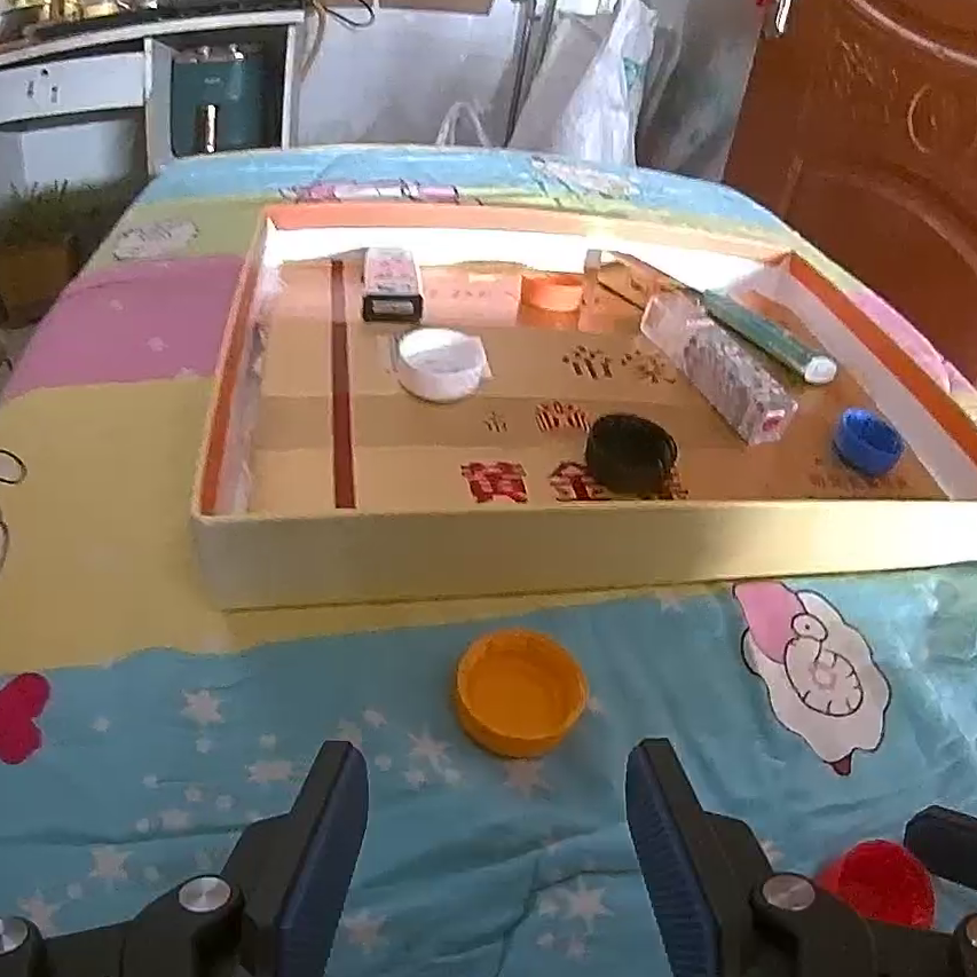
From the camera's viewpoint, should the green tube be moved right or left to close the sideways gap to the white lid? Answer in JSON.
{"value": "left"}

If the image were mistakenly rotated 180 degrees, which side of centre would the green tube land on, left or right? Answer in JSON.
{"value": "left"}

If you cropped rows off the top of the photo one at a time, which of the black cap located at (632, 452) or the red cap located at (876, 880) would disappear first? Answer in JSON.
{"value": "the black cap"}

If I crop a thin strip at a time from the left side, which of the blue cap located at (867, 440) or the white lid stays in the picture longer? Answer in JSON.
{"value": "the blue cap"}

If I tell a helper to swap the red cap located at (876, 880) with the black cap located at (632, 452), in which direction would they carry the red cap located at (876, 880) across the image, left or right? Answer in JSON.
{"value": "left"}

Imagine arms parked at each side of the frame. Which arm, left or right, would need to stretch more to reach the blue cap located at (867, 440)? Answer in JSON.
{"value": "left"}

